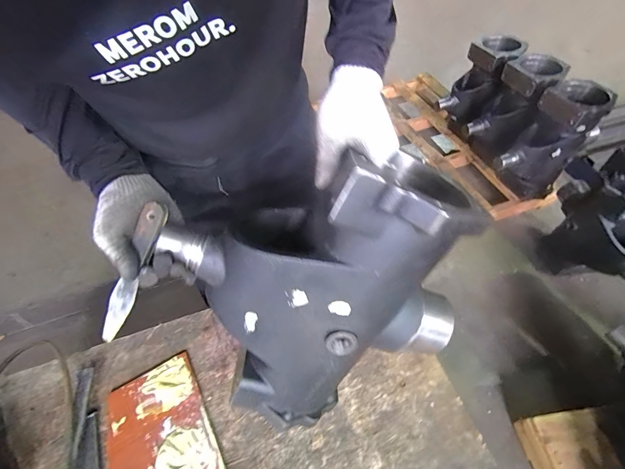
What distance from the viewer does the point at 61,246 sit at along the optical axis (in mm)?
1579

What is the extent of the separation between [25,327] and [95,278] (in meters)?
0.312

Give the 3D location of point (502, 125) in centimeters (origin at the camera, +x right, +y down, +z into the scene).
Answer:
(76.6, -43.8, 129.5)

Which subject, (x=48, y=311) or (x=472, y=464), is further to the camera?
(x=48, y=311)

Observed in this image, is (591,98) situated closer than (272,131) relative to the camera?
No

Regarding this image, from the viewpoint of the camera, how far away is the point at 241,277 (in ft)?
1.267

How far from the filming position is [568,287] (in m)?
1.213

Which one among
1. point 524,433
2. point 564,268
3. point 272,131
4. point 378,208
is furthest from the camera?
point 564,268

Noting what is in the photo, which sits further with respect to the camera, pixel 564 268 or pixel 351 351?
pixel 564 268

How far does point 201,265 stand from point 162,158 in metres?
0.193

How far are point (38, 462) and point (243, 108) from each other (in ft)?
2.310

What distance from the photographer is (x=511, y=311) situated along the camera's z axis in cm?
117.3

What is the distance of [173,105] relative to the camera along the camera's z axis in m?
0.368

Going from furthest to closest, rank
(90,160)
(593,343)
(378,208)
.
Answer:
(593,343), (90,160), (378,208)

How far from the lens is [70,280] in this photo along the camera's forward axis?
1.431 meters

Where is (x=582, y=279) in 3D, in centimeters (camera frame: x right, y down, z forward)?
(102.0, 16.9, 121.5)

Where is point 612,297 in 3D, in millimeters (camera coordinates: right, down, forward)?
(1086, 230, 1165)

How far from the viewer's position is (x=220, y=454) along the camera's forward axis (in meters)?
0.551

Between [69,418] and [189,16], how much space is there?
697 mm

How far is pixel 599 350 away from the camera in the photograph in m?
1.030

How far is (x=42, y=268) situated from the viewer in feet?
4.710

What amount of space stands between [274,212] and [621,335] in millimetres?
906

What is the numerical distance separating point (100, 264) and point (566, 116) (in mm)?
2061
